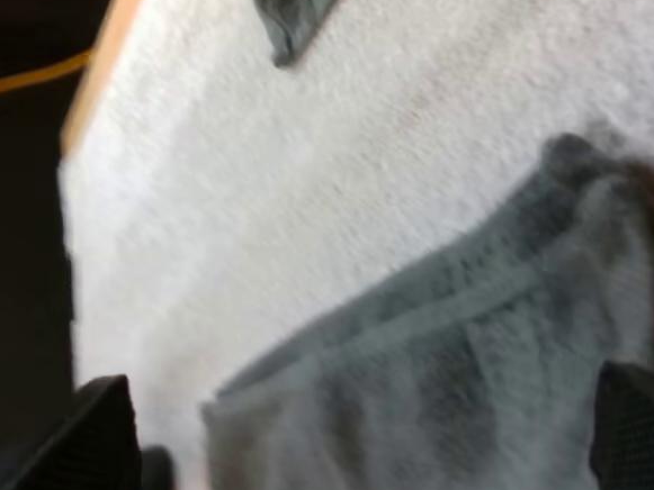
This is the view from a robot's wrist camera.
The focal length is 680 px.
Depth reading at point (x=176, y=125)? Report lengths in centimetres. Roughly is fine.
~45 centimeters

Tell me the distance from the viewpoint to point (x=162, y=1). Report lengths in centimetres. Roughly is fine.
~47 centimeters

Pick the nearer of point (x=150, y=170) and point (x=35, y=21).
Point (x=150, y=170)

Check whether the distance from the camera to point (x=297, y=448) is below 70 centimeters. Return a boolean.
True

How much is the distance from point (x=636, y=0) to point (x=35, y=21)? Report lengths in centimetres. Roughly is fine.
~107 centimeters

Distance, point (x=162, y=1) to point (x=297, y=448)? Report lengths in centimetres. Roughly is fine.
~33 centimeters

